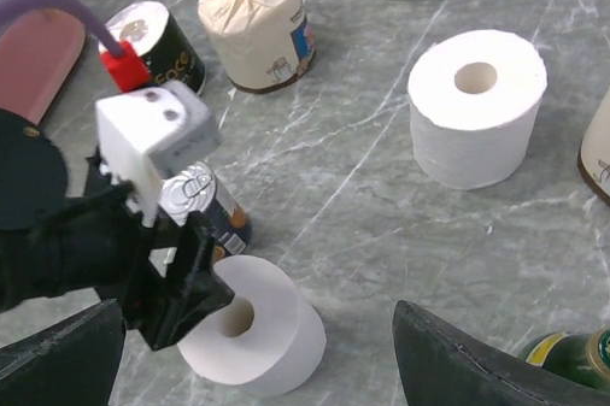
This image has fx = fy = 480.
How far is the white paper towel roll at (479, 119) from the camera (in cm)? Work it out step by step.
Real size ≈ 14.3 cm
Edge pixels: (473, 32), (485, 185)
Size in the image = √((485 − 473)² + (185 − 32)²) = 153 px
Depth = focal length × real size / size in the image = 480 × 14.3 / 153 = 44.9 cm
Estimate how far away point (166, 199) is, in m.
0.460
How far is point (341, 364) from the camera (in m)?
0.456
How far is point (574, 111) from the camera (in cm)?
48.0
